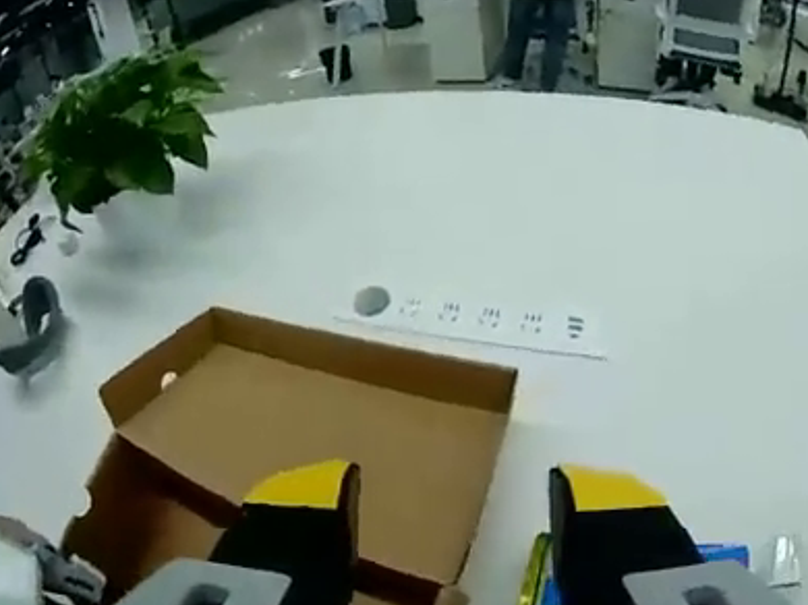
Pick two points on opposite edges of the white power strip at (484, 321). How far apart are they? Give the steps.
Actual size ≈ 25.1 cm
Edges: (352, 306), (594, 334)
Apparent size = √((594 - 352)² + (334 - 306)²) = 244 px
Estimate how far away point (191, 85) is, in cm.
53.1
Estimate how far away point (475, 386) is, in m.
0.32
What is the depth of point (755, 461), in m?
0.27
